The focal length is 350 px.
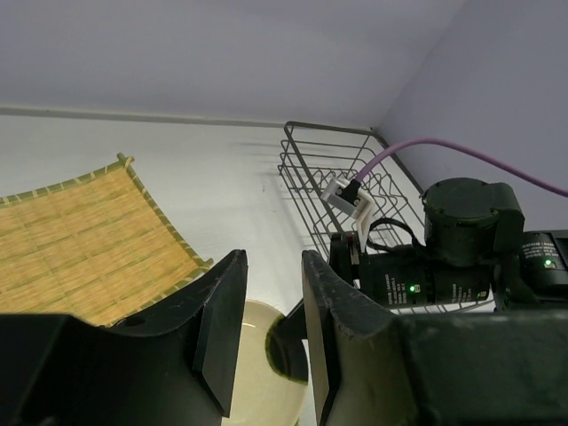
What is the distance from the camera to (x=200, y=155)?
646mm

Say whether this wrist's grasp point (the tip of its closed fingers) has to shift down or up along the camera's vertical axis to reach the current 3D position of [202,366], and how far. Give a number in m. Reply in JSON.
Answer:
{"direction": "down", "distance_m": 0.017}

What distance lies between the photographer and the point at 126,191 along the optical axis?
1.532 ft

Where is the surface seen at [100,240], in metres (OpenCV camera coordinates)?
(-0.226, 0.027, 0.420)

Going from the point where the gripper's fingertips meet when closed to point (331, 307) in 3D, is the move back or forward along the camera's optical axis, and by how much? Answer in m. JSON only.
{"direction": "back", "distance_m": 0.066}

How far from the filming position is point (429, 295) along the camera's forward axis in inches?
12.21

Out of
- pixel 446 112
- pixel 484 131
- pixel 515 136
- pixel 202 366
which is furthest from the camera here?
pixel 446 112

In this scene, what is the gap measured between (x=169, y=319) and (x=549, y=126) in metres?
0.864

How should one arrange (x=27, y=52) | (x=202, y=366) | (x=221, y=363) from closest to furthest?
1. (x=202, y=366)
2. (x=221, y=363)
3. (x=27, y=52)

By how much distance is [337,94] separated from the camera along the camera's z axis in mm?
879

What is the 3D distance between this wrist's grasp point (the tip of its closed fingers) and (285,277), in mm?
398

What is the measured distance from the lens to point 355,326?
0.067 m

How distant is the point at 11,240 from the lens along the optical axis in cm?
38.2

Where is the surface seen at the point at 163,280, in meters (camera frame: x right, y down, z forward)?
(-0.145, 0.074, 0.409)

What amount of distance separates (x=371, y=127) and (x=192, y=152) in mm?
613

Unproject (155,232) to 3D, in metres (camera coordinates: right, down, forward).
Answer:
(-0.169, 0.019, 0.448)

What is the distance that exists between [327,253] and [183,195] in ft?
0.861

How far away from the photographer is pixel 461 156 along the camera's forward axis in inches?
33.62

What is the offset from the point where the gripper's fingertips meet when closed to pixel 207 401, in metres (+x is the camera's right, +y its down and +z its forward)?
(-0.013, 0.028, -0.067)

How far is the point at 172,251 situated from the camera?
43.7 cm

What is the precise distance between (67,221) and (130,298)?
13.0cm

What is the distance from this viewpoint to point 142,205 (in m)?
0.465

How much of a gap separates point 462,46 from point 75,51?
2.686 ft

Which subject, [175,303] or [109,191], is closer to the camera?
[175,303]

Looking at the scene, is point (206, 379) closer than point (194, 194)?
Yes

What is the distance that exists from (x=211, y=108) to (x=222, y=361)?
2.350ft

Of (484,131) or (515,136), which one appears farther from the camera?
(484,131)
